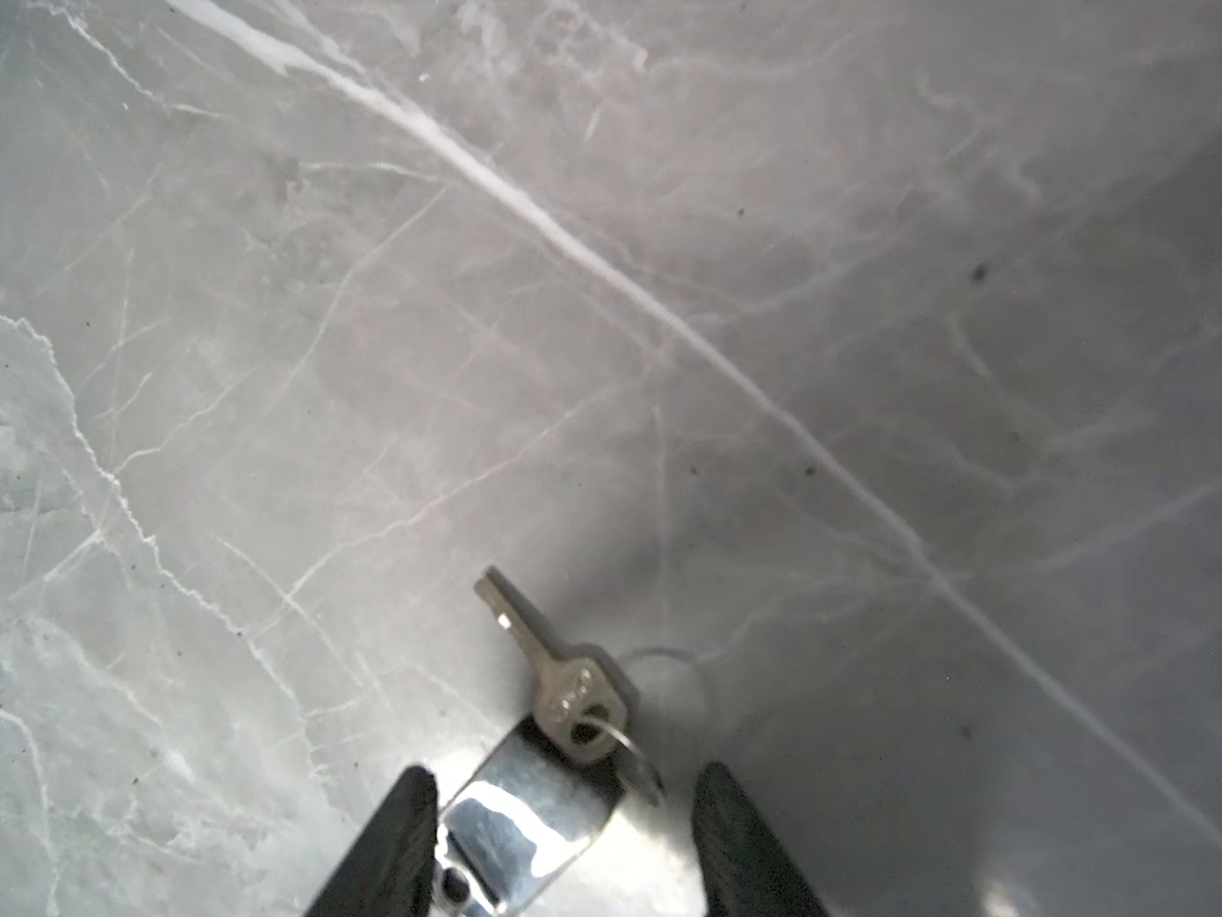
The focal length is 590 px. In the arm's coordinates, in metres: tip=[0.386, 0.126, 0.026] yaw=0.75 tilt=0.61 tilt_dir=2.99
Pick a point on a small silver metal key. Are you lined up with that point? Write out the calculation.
Small silver metal key: pixel (576, 692)
Going straight down, the gripper lands at: (574, 768)
Gap right in the picture: about 0.000 m
Gap up in the picture: about 0.012 m
Picture right, in the arm's axes = (cos(yaw), sin(yaw)) = (cos(0.75), sin(0.75)) = (0.732, 0.682)
Picture up, in the arm's axes = (-sin(yaw), cos(yaw)) = (-0.682, 0.732)
Move = gap right * picture right + gap up * picture up = 0.000 * (0.732, 0.682) + 0.012 * (-0.682, 0.732) = (-0.008, 0.009) m
Goal = tip + move = (0.386, 0.126) + (-0.008, 0.009) = (0.378, 0.135) m
Distance to move = sqrt((-0.008)^2 + 0.009^2) = 0.012 m
Lined up (within 0.02 m)? 0.012 < 0.02, so yes
